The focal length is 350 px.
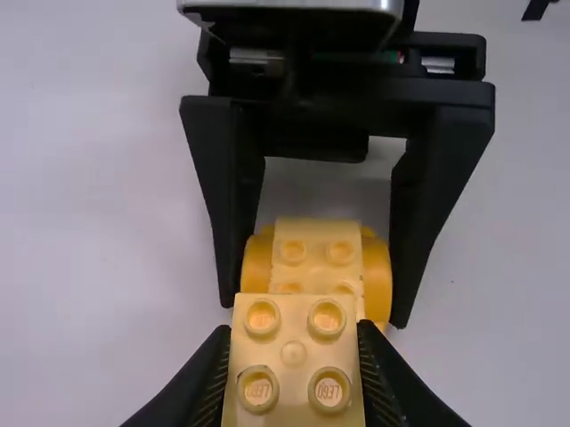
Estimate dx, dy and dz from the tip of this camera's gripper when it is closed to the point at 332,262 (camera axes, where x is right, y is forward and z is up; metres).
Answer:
(0.013, 0.024, 0.019)

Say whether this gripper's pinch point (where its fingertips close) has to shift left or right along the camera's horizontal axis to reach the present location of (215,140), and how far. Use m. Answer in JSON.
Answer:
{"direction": "left", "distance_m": 0.027}

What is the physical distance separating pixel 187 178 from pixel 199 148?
0.254ft

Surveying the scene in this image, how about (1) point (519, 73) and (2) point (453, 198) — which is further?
(1) point (519, 73)

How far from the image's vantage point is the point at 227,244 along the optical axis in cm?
13.0

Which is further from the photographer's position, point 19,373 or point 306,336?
point 19,373

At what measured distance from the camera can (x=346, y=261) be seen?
118 millimetres

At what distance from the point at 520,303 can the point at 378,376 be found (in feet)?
0.39

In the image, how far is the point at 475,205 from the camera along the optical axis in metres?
0.18

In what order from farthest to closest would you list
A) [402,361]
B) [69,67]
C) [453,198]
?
1. [69,67]
2. [453,198]
3. [402,361]

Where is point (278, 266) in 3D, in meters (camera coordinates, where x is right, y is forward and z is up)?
(-0.005, 0.121, -0.017)

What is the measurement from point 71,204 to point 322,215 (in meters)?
0.14

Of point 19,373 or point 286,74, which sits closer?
point 286,74

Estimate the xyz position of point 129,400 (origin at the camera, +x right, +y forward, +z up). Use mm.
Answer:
(-65, 136, -73)

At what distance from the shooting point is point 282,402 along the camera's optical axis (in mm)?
79

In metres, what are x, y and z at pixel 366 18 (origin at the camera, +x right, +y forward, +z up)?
(0.017, 0.079, 0.046)

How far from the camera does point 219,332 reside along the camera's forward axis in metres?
0.09

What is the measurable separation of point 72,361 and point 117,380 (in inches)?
0.88

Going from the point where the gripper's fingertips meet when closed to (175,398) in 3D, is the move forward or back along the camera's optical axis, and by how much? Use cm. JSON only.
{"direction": "back", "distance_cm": 3.7}

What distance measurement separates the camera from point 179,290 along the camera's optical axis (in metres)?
0.16

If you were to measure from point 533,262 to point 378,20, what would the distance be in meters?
0.14

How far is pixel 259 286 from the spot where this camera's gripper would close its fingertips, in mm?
33

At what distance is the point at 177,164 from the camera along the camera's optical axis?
0.20 metres

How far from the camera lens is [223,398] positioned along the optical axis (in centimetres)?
8.1

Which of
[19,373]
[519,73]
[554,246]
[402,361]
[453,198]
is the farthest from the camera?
[519,73]

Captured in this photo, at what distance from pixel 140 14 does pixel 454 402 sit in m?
0.35

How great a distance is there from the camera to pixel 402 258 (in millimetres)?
125
